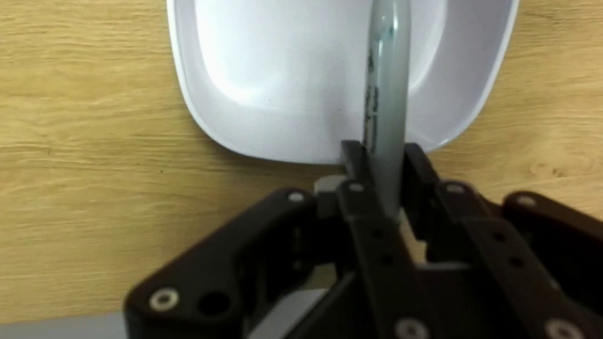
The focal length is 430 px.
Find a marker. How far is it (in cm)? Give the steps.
Position in the image: (388, 61)
Opposite edges: (365, 98), (407, 100)
Size in pixels = sqrt((407 - 365)^2 + (100 - 98)^2) = 42 px
Physical size ≈ 1.5 cm
Distance from the camera = focal length * physical size / size in pixels = 430 * 1.5 / 42 = 15.4 cm
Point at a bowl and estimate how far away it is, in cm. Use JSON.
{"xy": [292, 137], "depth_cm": 28.1}
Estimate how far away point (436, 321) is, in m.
0.071
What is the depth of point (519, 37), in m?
0.301
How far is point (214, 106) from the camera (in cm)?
25.8
